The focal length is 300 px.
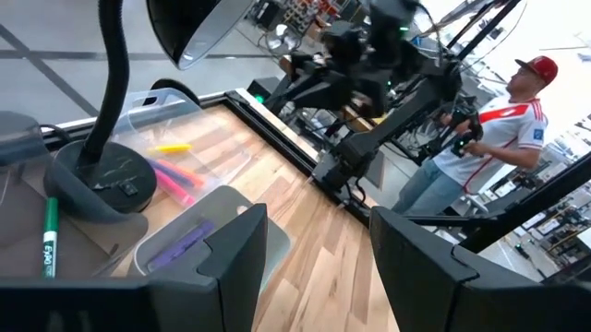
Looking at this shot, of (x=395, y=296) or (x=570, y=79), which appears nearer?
(x=395, y=296)

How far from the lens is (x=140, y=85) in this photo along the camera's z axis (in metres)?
2.233

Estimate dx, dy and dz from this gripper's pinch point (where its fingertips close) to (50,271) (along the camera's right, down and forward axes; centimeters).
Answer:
(-25.3, 8.2, 18.1)

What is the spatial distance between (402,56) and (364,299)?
17.72 inches

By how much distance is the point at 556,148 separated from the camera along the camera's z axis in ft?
11.934

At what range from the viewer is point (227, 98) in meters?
0.805

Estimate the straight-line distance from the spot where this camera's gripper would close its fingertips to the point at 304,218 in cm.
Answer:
55.2

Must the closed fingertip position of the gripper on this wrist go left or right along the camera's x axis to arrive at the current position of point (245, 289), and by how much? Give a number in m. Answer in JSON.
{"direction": "left", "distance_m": 0.023}

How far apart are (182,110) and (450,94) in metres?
0.598

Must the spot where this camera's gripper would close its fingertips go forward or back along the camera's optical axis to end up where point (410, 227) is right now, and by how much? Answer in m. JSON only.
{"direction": "back", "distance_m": 0.022}

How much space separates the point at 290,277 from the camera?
50.3 cm

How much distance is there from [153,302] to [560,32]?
4.936 metres

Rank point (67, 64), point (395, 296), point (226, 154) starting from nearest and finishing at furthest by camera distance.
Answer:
point (395, 296) → point (226, 154) → point (67, 64)

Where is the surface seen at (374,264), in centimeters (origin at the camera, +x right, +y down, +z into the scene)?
(17.9, 22.3, 69.6)

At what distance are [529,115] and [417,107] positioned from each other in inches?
56.63

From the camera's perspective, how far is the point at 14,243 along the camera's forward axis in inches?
11.61

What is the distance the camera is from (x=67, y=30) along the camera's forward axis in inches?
84.57

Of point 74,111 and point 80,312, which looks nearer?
point 80,312

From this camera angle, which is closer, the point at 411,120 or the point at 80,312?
the point at 80,312

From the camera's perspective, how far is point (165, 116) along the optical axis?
584mm

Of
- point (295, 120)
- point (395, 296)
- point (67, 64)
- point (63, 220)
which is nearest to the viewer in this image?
point (395, 296)

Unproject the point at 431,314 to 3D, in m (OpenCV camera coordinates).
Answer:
(0.031, 0.034, 0.069)

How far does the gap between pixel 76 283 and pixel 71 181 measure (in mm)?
372

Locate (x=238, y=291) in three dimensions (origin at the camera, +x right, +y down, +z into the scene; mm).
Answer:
(-14, 29, 69)

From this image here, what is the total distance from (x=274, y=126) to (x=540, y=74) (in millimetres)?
1704

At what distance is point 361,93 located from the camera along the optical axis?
43.5 centimetres

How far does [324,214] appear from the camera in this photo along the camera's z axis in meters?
0.722
